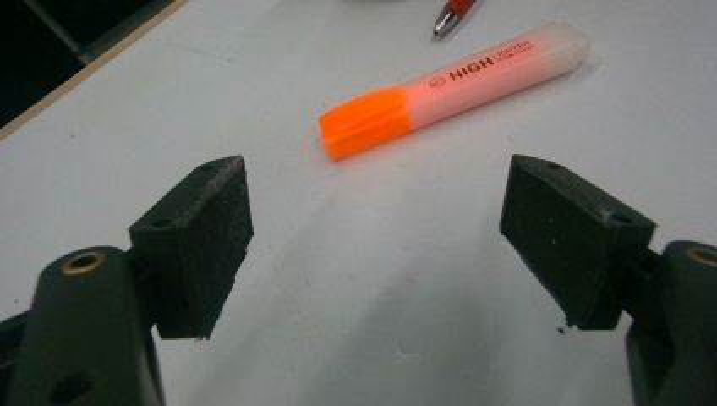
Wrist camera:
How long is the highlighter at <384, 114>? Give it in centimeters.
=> approximately 12.0 cm
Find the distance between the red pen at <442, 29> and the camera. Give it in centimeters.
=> approximately 20.1 cm
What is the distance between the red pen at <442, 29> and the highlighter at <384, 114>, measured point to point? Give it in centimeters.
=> approximately 7.7 cm
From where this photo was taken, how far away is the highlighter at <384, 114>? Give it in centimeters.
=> approximately 16.3 cm
